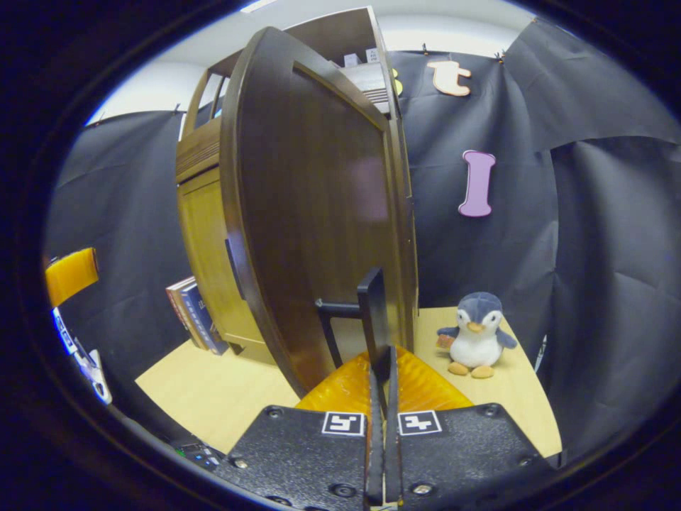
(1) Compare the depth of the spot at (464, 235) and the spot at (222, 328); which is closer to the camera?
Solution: the spot at (222, 328)
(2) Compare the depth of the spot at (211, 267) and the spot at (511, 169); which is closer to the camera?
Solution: the spot at (211, 267)
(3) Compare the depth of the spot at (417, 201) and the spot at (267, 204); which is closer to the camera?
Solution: the spot at (267, 204)
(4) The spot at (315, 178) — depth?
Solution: 6.5 in
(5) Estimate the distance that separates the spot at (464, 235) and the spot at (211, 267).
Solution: 34.5 in
